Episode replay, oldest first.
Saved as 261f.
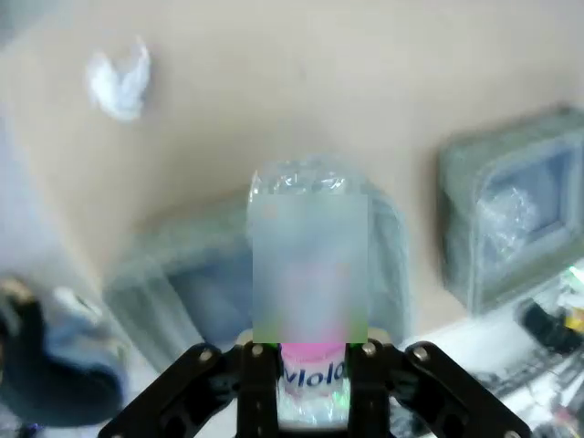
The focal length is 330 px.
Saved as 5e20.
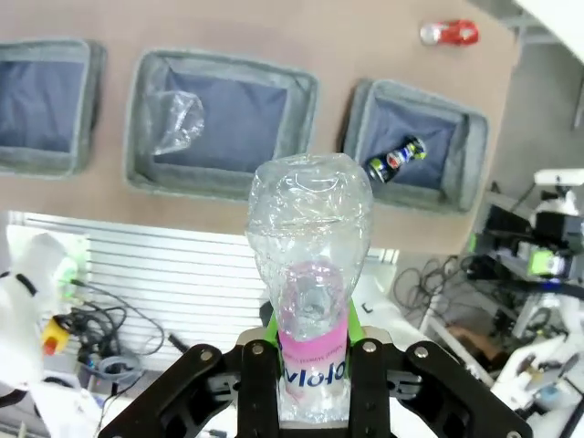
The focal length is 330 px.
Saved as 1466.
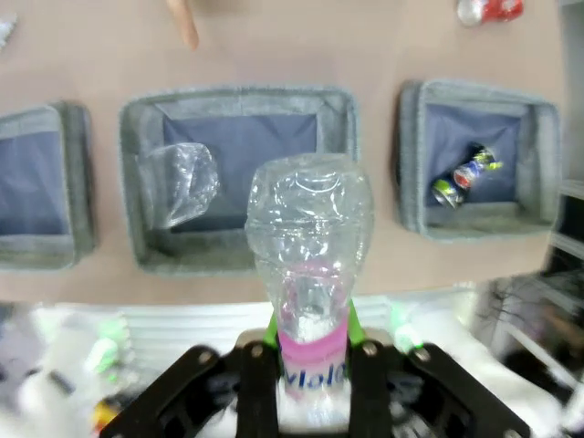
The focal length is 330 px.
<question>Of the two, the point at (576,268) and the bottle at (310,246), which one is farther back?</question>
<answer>the point at (576,268)</answer>
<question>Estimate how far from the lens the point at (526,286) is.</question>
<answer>155.5cm</answer>
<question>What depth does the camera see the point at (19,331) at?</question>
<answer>136.5cm</answer>
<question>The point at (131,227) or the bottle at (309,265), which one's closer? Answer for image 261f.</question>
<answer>the bottle at (309,265)</answer>
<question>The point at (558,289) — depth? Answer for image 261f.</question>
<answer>68.6cm</answer>
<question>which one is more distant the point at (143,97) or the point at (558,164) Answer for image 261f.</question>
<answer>the point at (558,164)</answer>
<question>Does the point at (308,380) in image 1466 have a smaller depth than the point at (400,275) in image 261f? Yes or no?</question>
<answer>yes</answer>
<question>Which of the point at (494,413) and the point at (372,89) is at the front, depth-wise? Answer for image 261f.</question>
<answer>the point at (494,413)</answer>
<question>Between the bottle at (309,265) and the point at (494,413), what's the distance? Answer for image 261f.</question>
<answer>7.4cm</answer>
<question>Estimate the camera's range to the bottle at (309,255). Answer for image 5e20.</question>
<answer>9.7cm</answer>
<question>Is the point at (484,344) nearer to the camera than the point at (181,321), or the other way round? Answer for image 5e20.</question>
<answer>the point at (181,321)</answer>
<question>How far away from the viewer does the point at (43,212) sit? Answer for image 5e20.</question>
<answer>50.7cm</answer>
